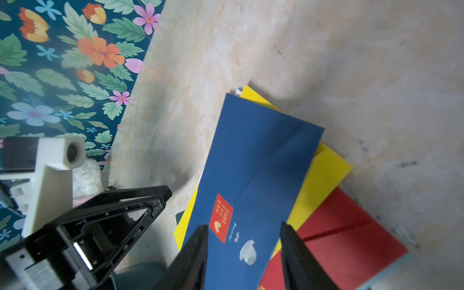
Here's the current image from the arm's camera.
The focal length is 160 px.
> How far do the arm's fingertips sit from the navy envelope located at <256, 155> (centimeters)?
5.3
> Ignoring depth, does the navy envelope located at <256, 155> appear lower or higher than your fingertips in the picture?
higher
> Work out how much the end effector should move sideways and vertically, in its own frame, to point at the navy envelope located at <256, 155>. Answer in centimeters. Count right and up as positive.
1.3, 2.2
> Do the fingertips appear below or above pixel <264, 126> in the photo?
below
